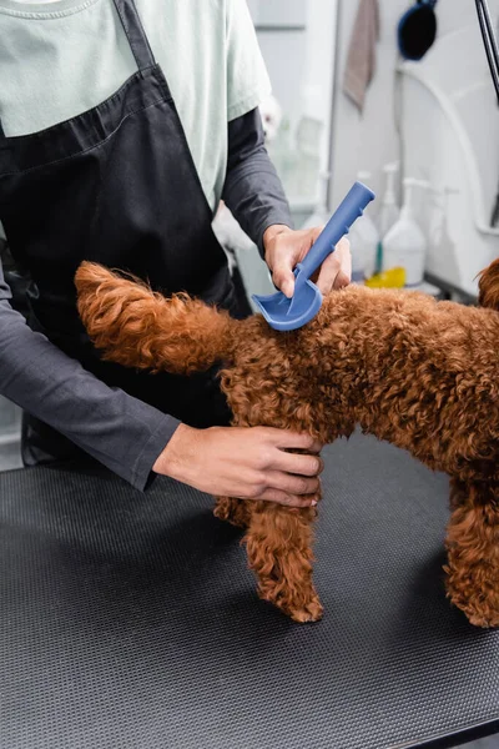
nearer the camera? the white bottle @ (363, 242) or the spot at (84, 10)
the spot at (84, 10)

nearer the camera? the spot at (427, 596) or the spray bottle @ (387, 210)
the spot at (427, 596)

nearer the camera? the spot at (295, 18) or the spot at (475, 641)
the spot at (475, 641)

